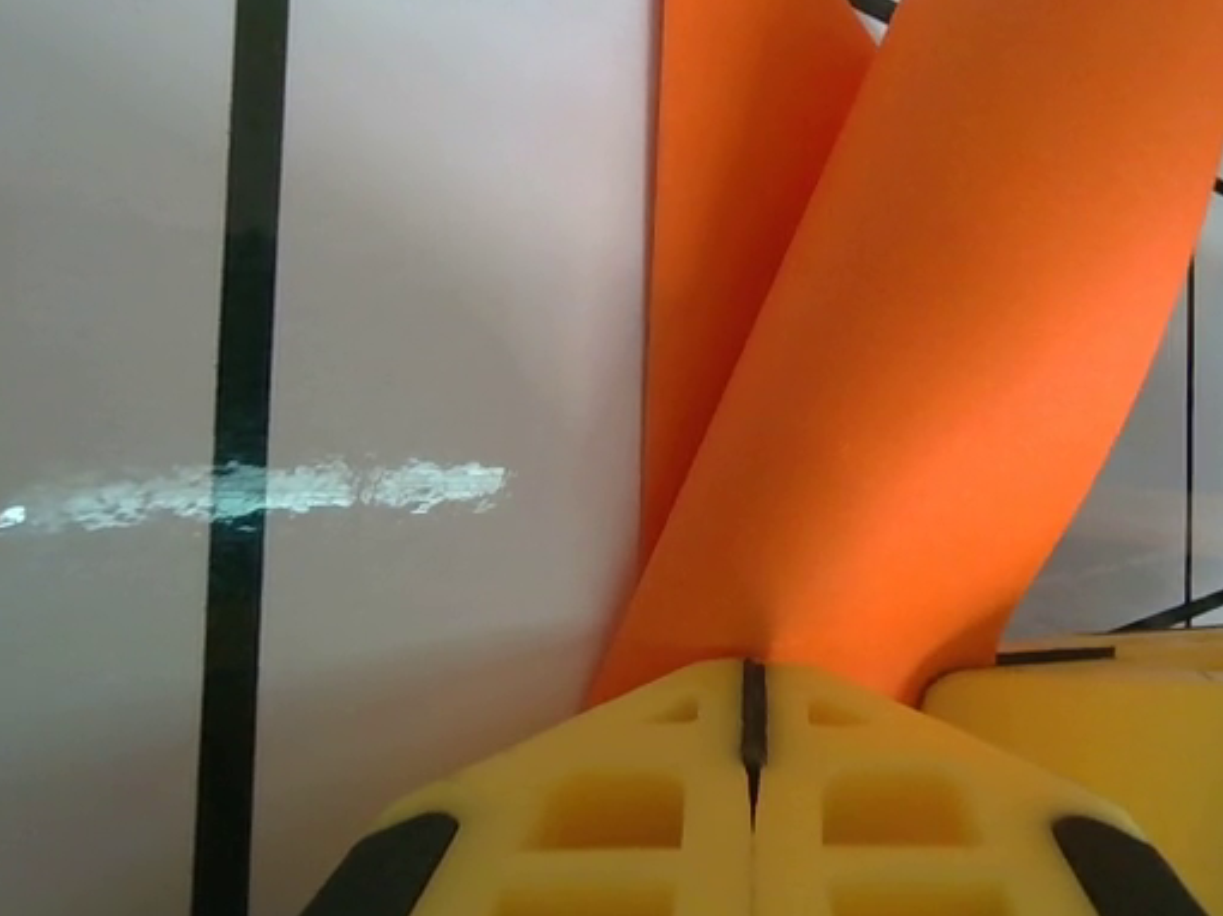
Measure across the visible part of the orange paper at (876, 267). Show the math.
Actual size ~ 5.2 cm
Opposite edges: (656, 247), (1177, 296)
Size in pixels = sqrt((1177 - 656)**2 + (296 - 247)**2) = 523 px
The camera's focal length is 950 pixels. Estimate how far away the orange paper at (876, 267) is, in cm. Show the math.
Distance from the camera = focal length * actual size / size in pixels = 950 * 5.2 / 523 = 9.4 cm
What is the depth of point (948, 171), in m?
0.09
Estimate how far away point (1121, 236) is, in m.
0.09
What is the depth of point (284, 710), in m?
0.07
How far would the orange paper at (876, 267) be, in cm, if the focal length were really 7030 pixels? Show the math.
Distance from the camera = focal length * actual size / size in pixels = 7030 * 5.2 / 523 = 69.9 cm
